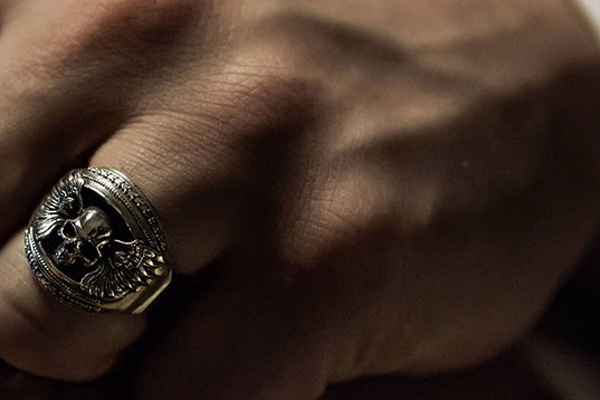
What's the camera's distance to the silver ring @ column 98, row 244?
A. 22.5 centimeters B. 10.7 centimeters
A
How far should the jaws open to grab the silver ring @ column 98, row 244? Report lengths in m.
0.021 meters
